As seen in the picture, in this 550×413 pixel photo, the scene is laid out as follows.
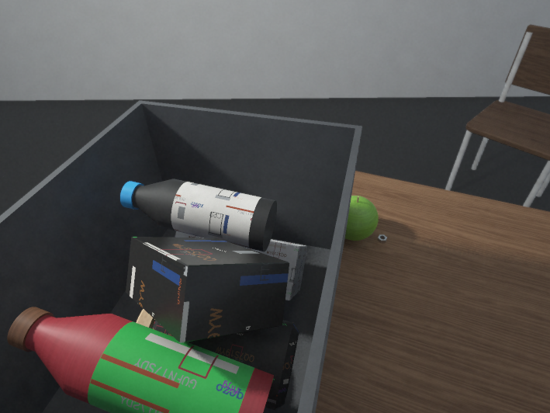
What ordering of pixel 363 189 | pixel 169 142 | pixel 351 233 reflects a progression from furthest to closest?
pixel 363 189
pixel 351 233
pixel 169 142

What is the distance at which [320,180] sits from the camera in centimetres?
50.5

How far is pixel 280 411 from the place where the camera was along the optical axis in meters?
0.41

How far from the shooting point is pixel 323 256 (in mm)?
577

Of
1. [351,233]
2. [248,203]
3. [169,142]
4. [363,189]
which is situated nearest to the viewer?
[248,203]

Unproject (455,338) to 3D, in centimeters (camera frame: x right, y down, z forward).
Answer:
(23.2, 16.8, 47.4)

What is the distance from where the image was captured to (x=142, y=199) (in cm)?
39.7

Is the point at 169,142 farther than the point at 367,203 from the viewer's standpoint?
No

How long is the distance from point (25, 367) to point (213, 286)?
270 mm

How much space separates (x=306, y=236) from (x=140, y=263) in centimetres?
31.7

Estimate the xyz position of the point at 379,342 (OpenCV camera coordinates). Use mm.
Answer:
(133, 173, 471)

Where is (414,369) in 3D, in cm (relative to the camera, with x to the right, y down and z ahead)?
(16.8, 19.5, 44.5)

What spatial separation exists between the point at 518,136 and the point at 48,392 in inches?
80.16

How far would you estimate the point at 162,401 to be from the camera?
241mm

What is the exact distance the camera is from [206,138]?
50.9 cm

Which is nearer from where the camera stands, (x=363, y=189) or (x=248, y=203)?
(x=248, y=203)

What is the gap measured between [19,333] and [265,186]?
340mm

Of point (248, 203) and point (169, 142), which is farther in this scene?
point (169, 142)

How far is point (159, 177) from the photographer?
57.5 cm

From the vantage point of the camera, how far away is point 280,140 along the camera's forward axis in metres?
0.48

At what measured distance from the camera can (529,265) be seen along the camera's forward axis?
56.0cm

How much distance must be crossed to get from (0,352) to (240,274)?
26.0 cm

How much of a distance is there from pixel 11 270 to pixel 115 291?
0.584 feet
